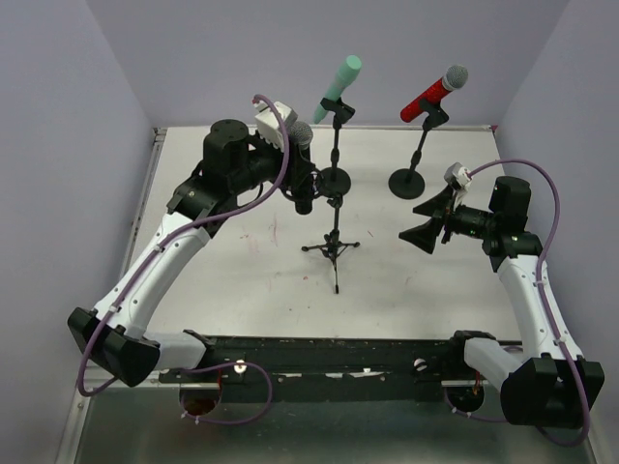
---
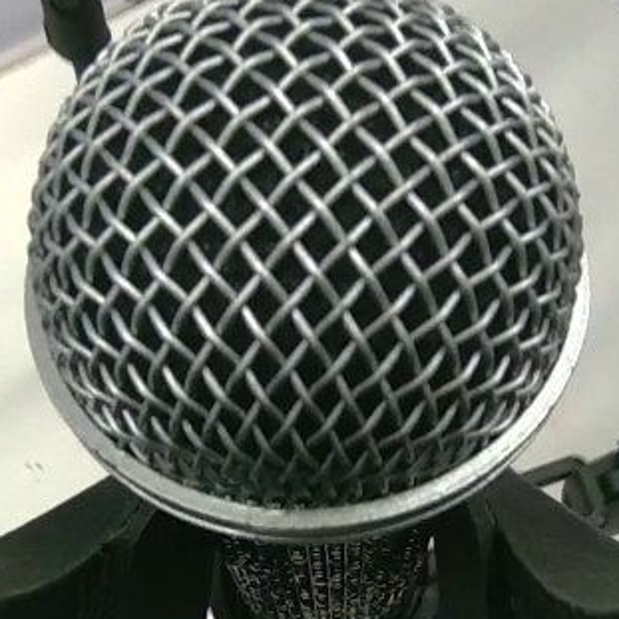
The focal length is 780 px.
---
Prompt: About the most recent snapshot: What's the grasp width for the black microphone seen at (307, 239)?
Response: 2.3 inches

